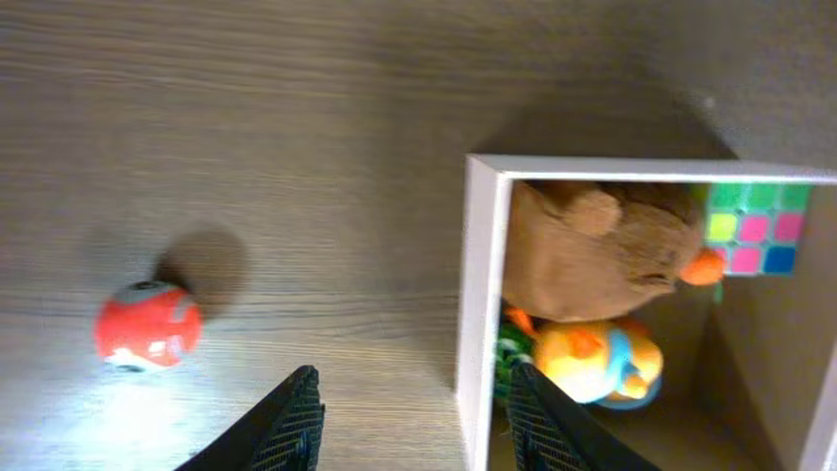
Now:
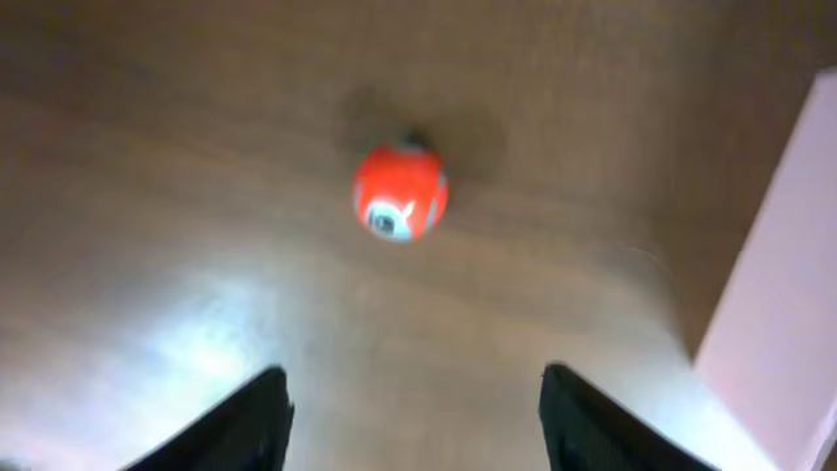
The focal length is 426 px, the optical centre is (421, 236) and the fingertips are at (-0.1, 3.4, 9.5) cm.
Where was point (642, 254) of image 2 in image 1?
[389, 321]
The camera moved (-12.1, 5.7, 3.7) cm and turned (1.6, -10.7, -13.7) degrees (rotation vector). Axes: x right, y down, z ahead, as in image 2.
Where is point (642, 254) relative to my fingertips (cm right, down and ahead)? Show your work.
In image 1: (389, 321)
Lens distortion: small
With the camera's turn undone = (389, 321) rotated by (-1.6, 10.7, 13.7) degrees = (447, 333)
Disparity in x = 447 - 642 = -195 px
Pixels from centre = 447 - 421 = 26 px
Depth = (focal length × move right - pixels from centre × move ahead) / disparity = (426 × (-12.1) - 26 × 3.7) / (-195) = (-5154.6 - 96.2) / (-195) = -5250.8 / (-195) = 26.9 cm
Right of the camera = (x - centre x) × depth / focal length = (642 - 421) × 26.9 / 426 = 14.0 cm
Down from the camera = (y - centre y) × depth / focal length = (254 - 236) × 26.9 / 426 = 1.1 cm
From the fingertips = (right, down, depth) - fingertips = (14.0, 1.1, 26.9) - (-0.1, 3.4, 9.5) = (14.1, -2.3, 17.4) cm
Between the fingers? no
